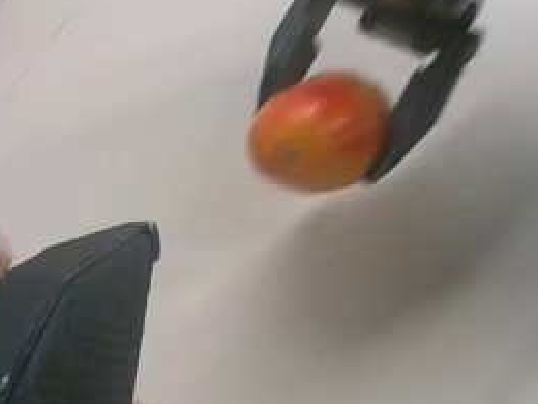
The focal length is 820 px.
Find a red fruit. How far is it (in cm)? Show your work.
Position in the image: (317, 133)
Edge pixels: (255, 118), (383, 143)
Size in the image = √((383 − 255)² + (143 − 118)²) = 130 px
Real size ≈ 5.7 cm
Distance from the camera = focal length × real size / size in the image = 820 × 5.7 / 130 = 36.0 cm
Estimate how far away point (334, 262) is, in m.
0.394
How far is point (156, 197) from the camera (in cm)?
42.9
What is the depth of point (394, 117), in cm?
36.3
